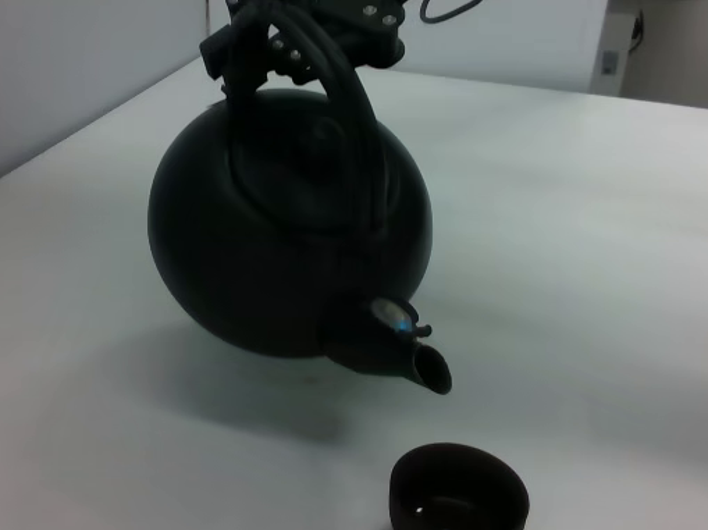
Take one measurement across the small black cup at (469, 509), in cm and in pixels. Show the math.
True size ≈ 4.9 cm
Opposite edges: (390, 509), (529, 509)
Size in pixels = 529 − 390 = 139 px
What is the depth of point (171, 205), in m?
0.365
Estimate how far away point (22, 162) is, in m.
0.658
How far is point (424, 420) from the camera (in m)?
0.398
